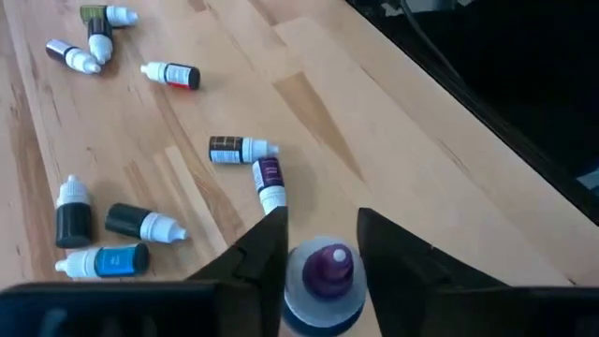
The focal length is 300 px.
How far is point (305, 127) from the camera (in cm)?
24.7
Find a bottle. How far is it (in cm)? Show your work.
Position in the image: (65, 52)
Opposite edges: (47, 43), (99, 70)
Apparent span = √((99 - 47)² + (70 - 43)²) = 59 px
True span ≈ 5.0 cm
Depth = focal length · true span / apparent span = 300 · 5.0 / 59 = 25.4 cm
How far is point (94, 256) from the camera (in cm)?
17.3
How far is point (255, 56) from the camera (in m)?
0.288
